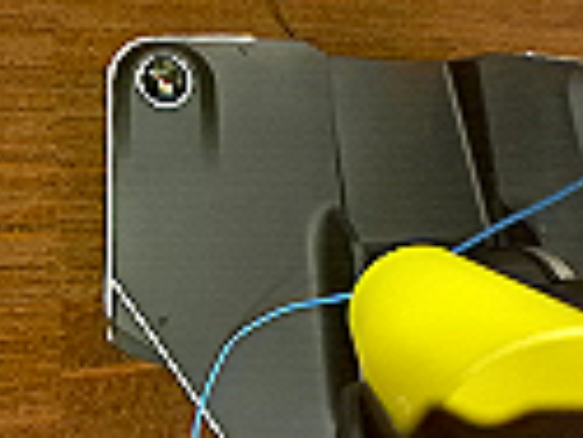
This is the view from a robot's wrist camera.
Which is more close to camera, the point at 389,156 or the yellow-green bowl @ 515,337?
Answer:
I'd say the yellow-green bowl @ 515,337.
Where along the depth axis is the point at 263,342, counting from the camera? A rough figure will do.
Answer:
The point at 263,342 sits about 39 cm away.
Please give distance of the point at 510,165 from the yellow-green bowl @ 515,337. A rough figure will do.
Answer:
Best guess: 43 cm.
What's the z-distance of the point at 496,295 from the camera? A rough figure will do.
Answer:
Somewhere near 16 cm.
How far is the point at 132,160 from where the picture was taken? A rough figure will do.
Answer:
Maybe 41 cm.
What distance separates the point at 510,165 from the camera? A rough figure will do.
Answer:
Estimated at 50 cm.
